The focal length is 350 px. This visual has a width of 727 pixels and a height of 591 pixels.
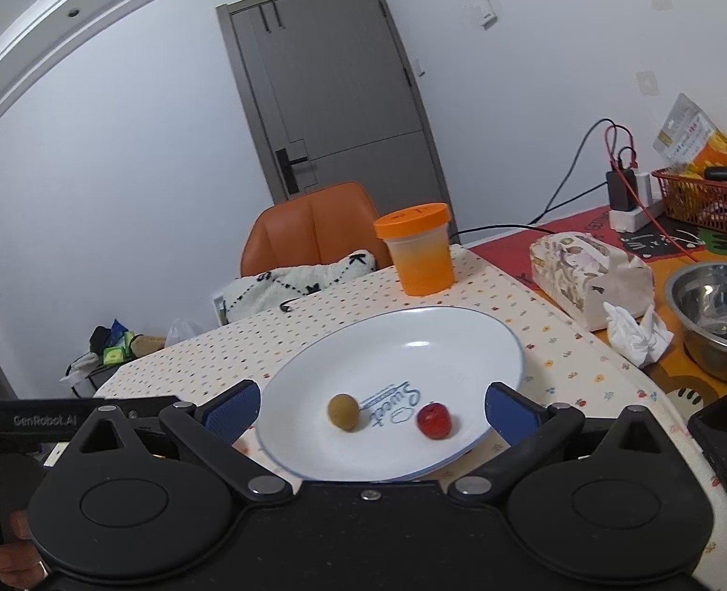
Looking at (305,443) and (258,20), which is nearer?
(305,443)

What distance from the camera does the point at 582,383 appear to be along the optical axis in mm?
216

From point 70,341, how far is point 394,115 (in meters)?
2.362

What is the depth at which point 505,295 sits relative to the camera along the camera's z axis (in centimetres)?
37.7

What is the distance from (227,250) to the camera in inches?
67.39

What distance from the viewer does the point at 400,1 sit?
49.80 inches

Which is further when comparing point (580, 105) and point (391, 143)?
point (391, 143)

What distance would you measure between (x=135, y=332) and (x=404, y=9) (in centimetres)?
224.0

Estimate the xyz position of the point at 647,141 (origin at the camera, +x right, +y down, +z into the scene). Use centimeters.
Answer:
(60.2, -33.1, 51.5)

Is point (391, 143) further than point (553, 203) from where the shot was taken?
Yes

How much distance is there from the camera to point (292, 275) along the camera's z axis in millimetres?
947

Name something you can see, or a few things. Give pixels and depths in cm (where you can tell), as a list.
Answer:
- plate (455,313): 30.8 cm
- brown fruit (343,411): 25.1 cm
- red fruit (434,420): 21.5 cm
- dark phone (720,441)

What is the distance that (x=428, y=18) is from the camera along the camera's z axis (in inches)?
44.93

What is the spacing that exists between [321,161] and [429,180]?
22.37 inches

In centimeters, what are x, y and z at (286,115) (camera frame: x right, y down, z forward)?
(-38.3, -88.1, 155.1)

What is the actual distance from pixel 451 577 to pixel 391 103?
187.8 centimetres

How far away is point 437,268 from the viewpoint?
448mm

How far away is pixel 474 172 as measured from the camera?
4.633 feet
